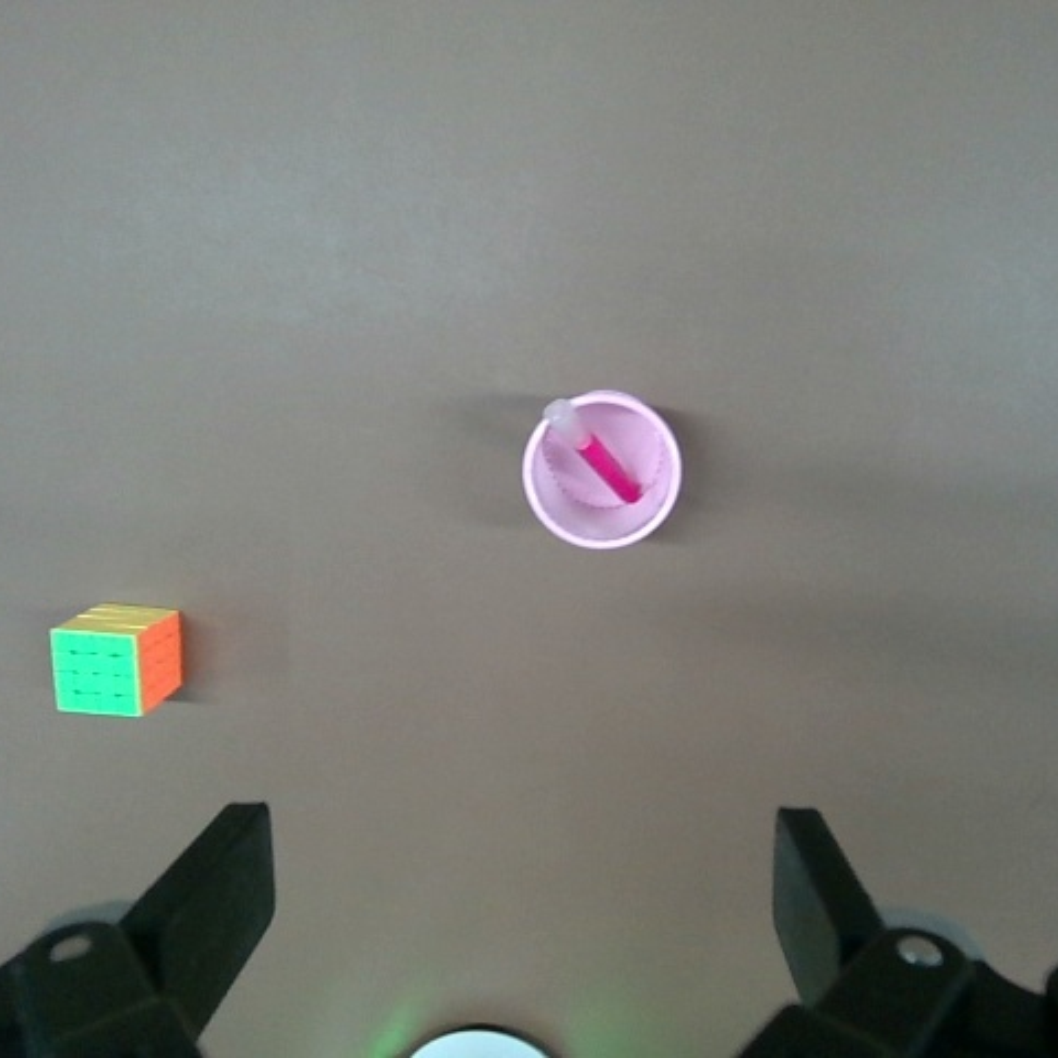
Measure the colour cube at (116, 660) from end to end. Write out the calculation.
Physical size ~ 8.1 cm
Edge pixels: (116, 605), (116, 715)
Size in pixels = 715 - 605 = 110 px
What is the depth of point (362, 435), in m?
0.589
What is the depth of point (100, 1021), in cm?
8.8
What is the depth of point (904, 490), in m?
0.580
